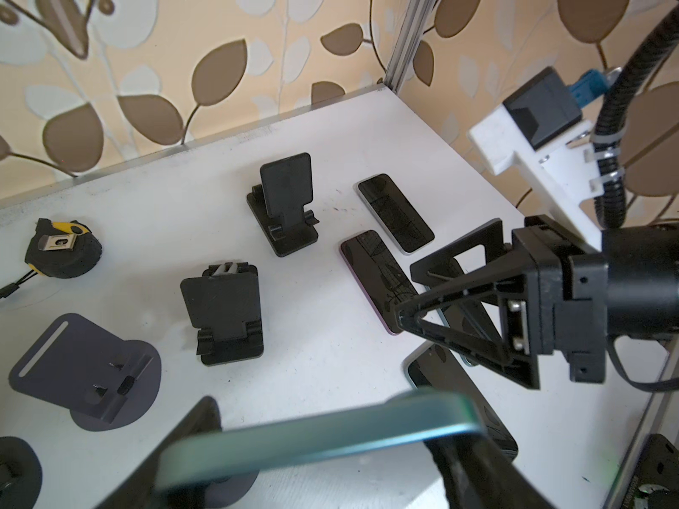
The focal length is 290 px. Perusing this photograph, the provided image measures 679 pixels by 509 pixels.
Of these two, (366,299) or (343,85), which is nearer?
(366,299)

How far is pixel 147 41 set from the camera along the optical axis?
359 mm

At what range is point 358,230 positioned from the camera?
46.1 centimetres

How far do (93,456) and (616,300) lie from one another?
0.43 m

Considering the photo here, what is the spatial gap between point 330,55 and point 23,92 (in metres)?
0.47

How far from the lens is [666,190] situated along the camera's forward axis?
1.496 ft

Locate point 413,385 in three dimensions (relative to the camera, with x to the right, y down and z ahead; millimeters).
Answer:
(92, 153, 358)

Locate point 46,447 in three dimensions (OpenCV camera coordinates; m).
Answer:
(-0.279, 0.171, 0.260)

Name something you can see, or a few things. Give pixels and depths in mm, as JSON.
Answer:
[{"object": "tape measure", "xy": [62, 253], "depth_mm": 314}, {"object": "teal phone", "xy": [310, 432], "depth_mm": 55}]

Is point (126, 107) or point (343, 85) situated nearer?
point (126, 107)

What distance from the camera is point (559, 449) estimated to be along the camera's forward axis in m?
0.36

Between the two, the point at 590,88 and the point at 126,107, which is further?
the point at 126,107

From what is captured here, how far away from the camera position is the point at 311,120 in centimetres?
56.3

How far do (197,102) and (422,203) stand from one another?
0.42 meters

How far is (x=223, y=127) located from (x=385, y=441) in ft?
1.89

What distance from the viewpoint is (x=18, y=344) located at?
291mm

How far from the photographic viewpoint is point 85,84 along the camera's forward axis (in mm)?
348

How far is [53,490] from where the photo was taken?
248 mm
